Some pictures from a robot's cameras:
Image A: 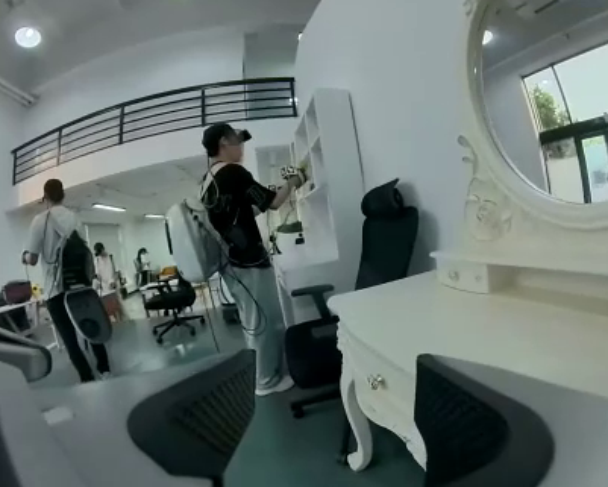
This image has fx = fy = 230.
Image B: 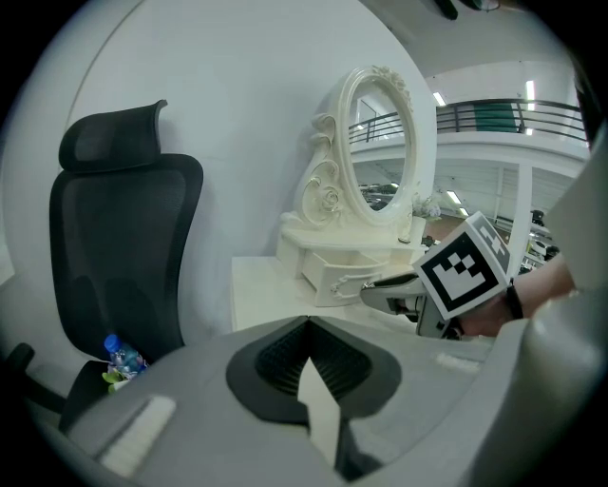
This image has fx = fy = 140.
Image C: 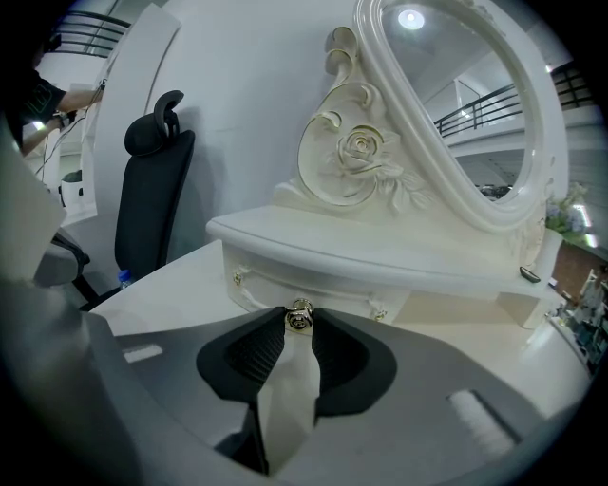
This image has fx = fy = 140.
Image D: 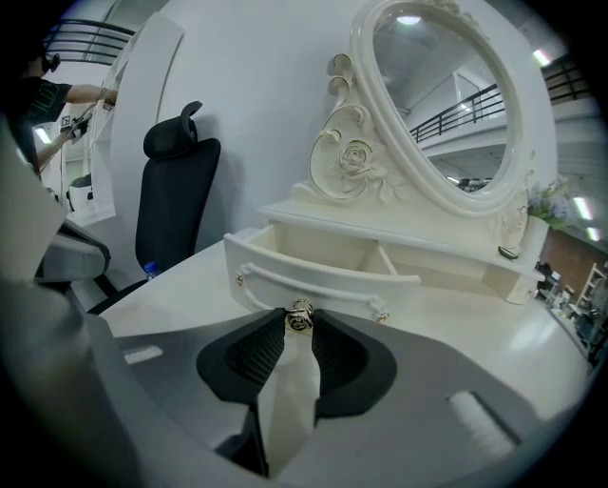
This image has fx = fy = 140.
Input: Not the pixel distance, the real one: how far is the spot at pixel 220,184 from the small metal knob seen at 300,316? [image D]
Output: 0.48 m.
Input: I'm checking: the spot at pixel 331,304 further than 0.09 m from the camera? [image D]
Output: Yes.
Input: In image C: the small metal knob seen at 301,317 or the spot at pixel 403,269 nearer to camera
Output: The spot at pixel 403,269.
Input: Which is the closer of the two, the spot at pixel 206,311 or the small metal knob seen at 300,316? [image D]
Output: The small metal knob seen at 300,316.
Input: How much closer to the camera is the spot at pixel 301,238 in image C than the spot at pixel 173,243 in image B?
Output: 0.12 m.
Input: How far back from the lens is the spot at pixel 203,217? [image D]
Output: 0.48 m.
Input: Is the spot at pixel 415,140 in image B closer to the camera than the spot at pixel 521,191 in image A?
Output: No.
